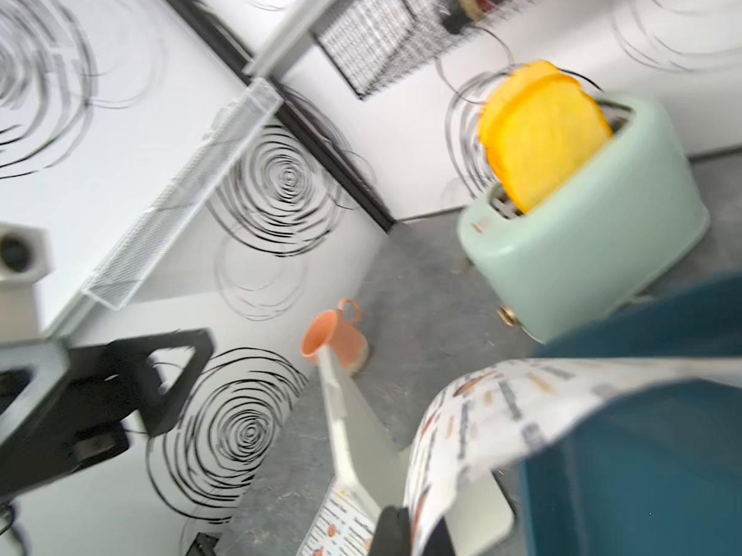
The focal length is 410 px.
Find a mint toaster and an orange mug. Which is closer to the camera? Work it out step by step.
Mint toaster: pixel (568, 259), depth ≈ 40.6 cm
Orange mug: pixel (333, 330), depth ≈ 68.4 cm
Depths: 40.6 < 68.4
Closer: mint toaster
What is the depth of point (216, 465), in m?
0.79
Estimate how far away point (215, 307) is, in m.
0.79
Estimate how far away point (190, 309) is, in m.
0.76
